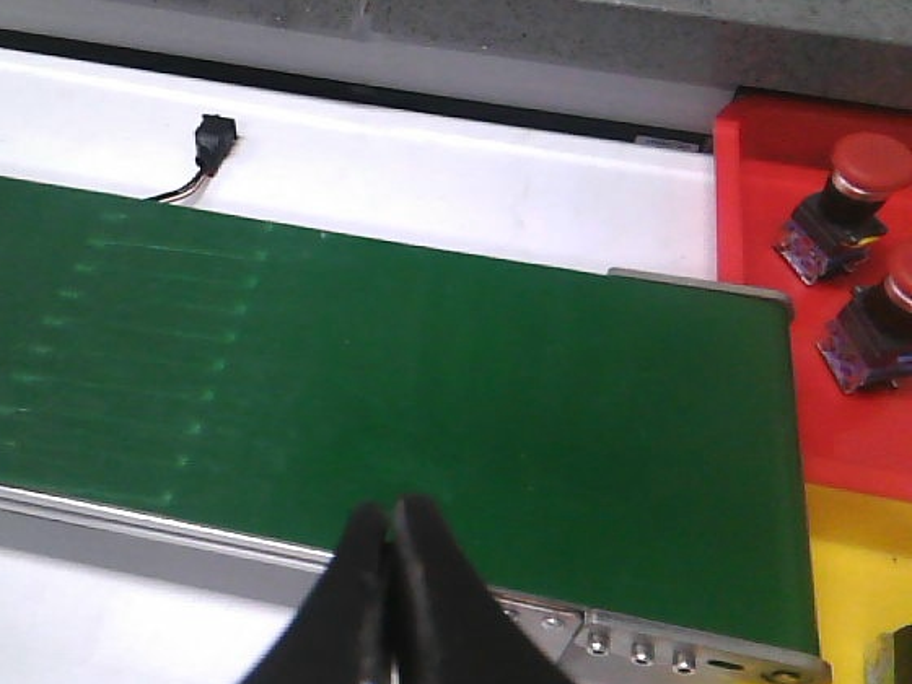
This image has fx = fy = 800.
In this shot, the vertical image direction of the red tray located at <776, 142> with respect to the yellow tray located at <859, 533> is up.
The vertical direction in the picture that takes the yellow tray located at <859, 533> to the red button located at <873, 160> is up.
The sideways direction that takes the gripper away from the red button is left.
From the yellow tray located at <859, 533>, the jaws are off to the left as seen in the photo.
